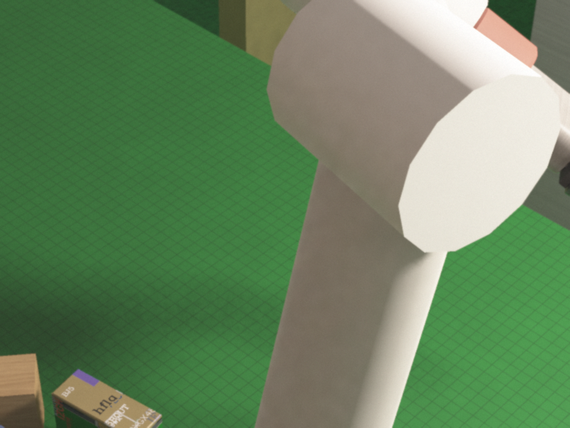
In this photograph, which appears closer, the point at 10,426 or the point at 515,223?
the point at 10,426

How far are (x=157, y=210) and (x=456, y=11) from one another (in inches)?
17.86

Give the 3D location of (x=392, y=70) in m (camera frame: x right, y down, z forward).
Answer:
(0.049, -0.065, 0.626)

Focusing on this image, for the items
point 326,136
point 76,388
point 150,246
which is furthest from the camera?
point 150,246

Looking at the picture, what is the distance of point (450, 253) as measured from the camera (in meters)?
1.22

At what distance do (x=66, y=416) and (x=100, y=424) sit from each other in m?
0.04

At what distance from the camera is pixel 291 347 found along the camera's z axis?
28.80 inches

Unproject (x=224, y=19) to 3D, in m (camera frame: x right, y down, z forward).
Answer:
(-0.086, -0.277, 1.973)

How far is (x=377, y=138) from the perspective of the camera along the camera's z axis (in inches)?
24.47

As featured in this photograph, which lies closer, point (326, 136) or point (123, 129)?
point (326, 136)

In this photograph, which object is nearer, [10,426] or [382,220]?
[382,220]

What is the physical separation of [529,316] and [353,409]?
46.6cm

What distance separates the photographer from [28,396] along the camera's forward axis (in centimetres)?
101.2

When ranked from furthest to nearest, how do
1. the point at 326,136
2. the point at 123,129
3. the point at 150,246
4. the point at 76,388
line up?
the point at 123,129 → the point at 150,246 → the point at 76,388 → the point at 326,136

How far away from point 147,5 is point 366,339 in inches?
35.04

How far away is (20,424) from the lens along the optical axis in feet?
3.38

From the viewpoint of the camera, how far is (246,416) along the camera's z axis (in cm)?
108.0

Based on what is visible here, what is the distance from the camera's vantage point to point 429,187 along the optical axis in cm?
62.5

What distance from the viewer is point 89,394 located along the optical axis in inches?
39.53

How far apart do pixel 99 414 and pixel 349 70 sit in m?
0.44

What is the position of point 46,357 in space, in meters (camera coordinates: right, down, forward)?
(-0.194, 0.116, 1.125)

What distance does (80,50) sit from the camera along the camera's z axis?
4.775ft

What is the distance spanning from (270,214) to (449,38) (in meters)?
0.64
